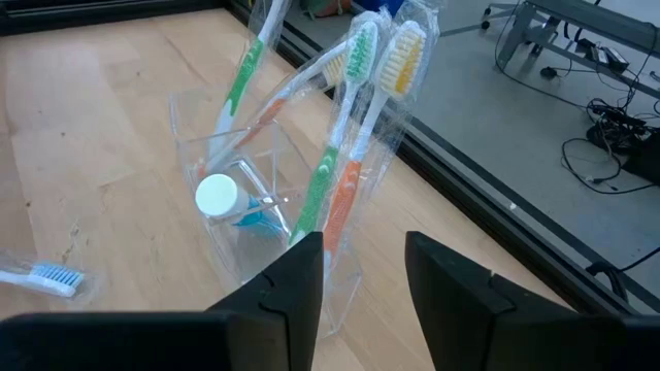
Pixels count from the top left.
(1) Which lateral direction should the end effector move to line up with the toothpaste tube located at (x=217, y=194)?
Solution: left
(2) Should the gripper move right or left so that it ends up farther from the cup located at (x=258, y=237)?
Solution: right
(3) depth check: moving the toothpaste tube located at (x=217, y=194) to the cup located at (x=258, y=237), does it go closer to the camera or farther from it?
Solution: farther
